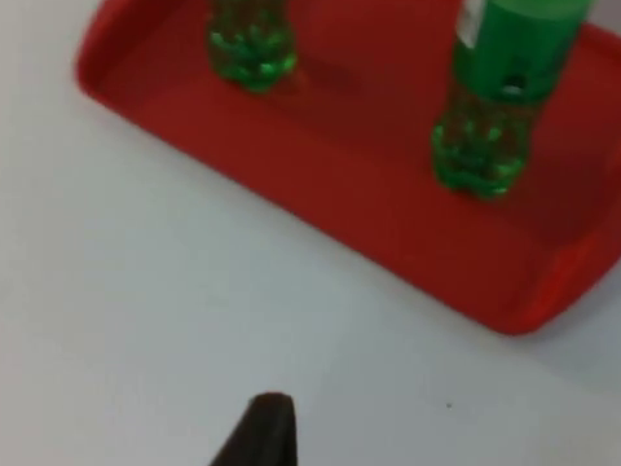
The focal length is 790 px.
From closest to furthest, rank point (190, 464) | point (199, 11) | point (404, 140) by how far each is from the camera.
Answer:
point (190, 464), point (404, 140), point (199, 11)

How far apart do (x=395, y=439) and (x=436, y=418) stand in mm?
26

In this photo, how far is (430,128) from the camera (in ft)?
1.725

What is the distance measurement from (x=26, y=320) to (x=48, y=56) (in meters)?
0.204

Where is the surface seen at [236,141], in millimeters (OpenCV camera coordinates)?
(-49, -60, 516)

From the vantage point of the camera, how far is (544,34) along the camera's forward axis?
1.234 feet

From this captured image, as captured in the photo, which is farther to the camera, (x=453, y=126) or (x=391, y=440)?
(x=453, y=126)

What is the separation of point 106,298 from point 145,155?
0.104 meters

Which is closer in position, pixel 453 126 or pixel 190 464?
pixel 190 464

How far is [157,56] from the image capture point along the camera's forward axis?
0.553 meters

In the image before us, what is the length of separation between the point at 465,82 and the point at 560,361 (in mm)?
166

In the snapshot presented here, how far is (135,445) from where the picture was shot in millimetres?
418

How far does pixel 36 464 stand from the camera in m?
0.413

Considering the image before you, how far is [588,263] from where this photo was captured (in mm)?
458

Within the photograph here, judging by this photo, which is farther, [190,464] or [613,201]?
[613,201]

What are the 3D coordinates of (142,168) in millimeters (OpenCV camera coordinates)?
(-108, -41, 511)

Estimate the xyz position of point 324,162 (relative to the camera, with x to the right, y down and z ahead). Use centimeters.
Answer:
(0.9, -4.6, 50.9)

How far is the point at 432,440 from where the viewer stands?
42.1cm

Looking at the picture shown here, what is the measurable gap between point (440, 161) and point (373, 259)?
0.080 metres

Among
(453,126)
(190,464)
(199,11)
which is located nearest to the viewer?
(190,464)

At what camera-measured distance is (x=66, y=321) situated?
17.90 inches

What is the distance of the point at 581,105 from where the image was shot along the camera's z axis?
21.24 inches

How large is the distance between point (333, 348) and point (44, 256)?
0.181 m
